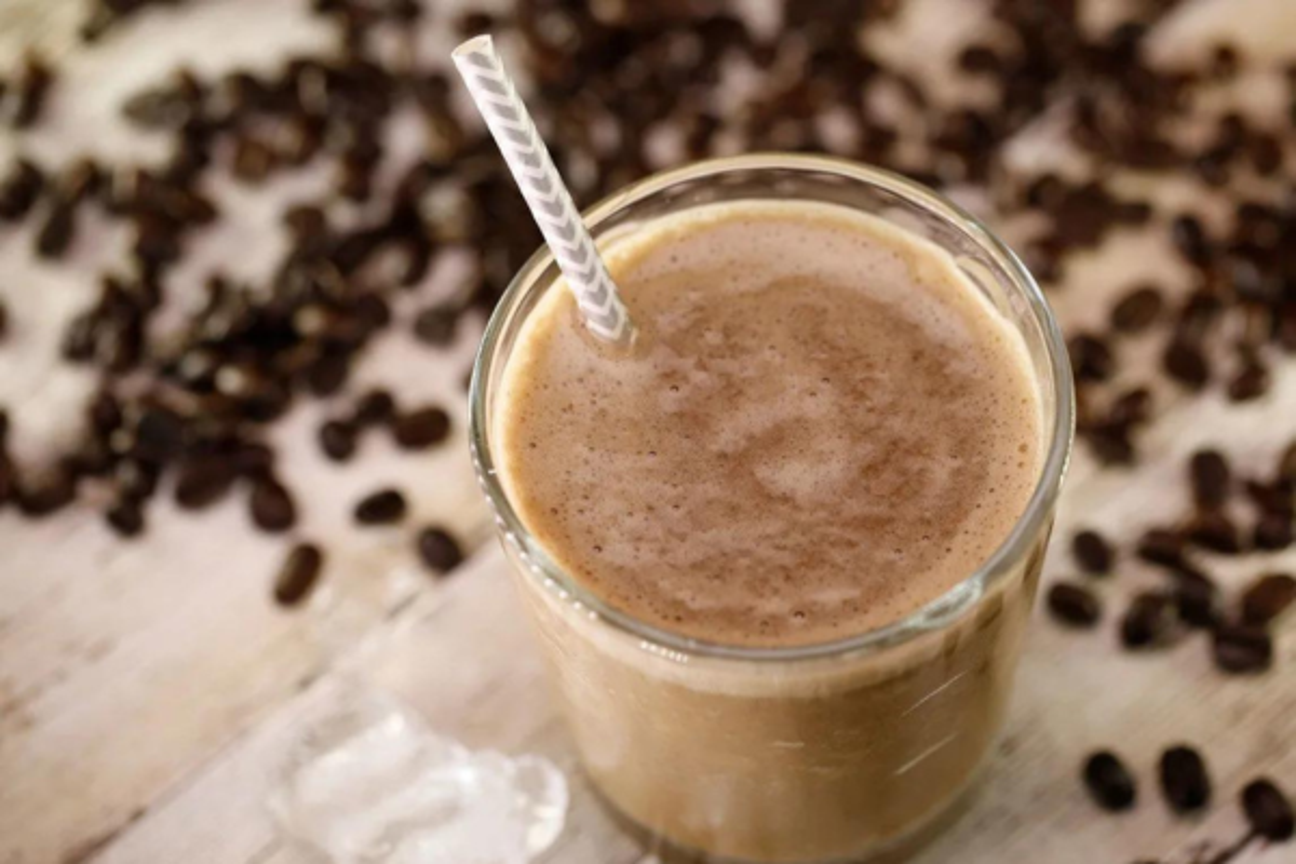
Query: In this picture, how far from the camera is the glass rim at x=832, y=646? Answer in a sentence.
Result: The camera is 32.4cm from the glass rim at x=832, y=646.
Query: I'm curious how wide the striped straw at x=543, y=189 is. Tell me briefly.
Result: Roughly 0.5cm.
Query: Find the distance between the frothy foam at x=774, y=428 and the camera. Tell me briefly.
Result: 35.7cm or so.
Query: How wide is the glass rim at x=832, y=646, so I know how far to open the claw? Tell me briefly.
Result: Something like 8.2cm.
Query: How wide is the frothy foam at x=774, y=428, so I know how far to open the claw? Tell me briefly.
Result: The frothy foam at x=774, y=428: about 7.6cm.
